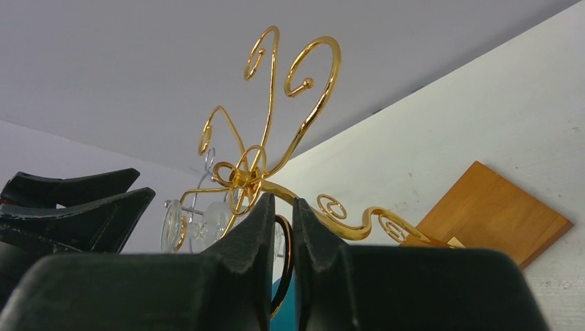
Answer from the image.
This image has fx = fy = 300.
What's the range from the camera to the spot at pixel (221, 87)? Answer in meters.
About 0.581 meters from the camera.
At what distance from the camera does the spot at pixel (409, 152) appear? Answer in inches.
20.0 inches from the camera.
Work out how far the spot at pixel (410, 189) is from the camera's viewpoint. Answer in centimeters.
It's roughly 48.2 centimeters from the lens.
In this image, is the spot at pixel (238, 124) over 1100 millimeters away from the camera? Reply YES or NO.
NO
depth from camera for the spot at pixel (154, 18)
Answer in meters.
I'd estimate 0.452 meters.
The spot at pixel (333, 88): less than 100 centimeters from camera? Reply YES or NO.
YES
